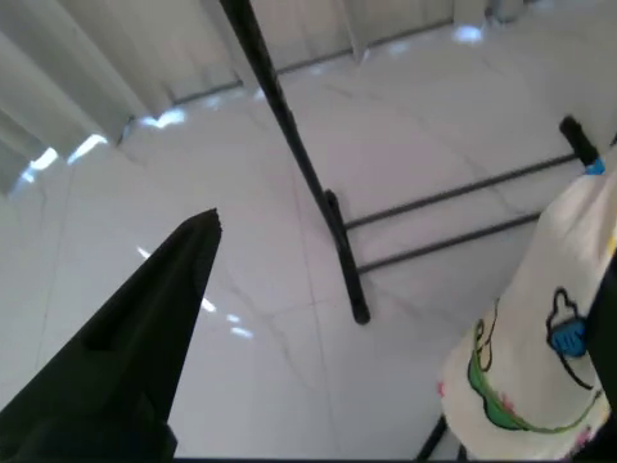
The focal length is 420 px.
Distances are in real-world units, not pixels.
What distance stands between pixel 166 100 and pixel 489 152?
110.8 cm

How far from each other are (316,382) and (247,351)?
0.650ft

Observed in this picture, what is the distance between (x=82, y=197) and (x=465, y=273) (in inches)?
48.98

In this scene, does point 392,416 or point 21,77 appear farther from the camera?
point 21,77

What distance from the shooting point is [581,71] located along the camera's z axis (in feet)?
3.998

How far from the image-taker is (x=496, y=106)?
1.232m

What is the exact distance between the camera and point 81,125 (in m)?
1.501

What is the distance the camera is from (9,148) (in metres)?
1.502

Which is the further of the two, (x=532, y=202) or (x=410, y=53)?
(x=410, y=53)

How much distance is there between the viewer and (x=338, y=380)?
972 mm

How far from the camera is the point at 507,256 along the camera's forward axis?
1006 mm

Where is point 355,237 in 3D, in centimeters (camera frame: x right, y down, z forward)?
(13.1, 1.6, 113.8)

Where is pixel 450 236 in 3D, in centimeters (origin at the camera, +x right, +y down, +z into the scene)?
(37.5, 1.2, 107.0)

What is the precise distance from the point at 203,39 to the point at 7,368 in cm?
112.3

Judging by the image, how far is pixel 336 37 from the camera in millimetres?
1439

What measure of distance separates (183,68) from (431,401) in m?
1.284

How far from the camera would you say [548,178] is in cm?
107.7

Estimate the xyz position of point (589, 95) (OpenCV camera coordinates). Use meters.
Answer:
(0.838, -0.406, 1.169)

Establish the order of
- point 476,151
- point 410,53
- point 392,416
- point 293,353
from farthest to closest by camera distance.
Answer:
point 410,53, point 476,151, point 293,353, point 392,416

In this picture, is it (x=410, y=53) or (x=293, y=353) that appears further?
(x=410, y=53)

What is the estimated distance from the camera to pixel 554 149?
111.3cm

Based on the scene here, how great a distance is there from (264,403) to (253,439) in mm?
79

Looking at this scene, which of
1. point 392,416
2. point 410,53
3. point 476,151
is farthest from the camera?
point 410,53
